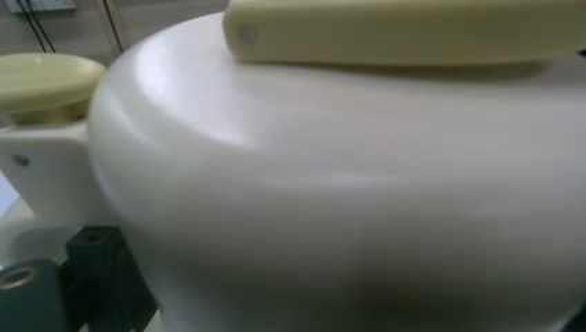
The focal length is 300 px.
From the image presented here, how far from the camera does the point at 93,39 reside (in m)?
1.088

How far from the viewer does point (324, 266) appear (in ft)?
0.160

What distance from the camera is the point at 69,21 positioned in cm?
101.9

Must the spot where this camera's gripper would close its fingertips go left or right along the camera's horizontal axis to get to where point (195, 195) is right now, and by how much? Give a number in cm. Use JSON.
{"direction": "left", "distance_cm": 2.6}

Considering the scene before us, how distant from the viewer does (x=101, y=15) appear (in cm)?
106.4

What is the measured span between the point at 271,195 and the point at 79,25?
133.7 cm

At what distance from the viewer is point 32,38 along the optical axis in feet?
3.205

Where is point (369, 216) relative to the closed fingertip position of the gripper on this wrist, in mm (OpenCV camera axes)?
(2, 0, -67)

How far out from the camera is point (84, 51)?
1092mm

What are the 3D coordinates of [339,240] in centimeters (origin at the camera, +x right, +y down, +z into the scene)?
(0.7, 1.2, 4.7)

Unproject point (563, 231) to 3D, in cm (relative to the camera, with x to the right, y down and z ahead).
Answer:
(4.1, 1.0, 4.5)

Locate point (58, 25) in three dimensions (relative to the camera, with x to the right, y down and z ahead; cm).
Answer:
(-79.3, -47.6, 100.7)

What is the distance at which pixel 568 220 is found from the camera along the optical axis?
45 millimetres

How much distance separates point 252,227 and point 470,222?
1.34 inches

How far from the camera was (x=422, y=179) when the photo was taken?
0.047 m

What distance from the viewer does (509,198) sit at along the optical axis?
0.150ft

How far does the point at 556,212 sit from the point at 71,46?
1376mm

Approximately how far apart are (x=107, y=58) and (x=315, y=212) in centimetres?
137.8

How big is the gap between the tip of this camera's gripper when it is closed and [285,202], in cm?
6.6
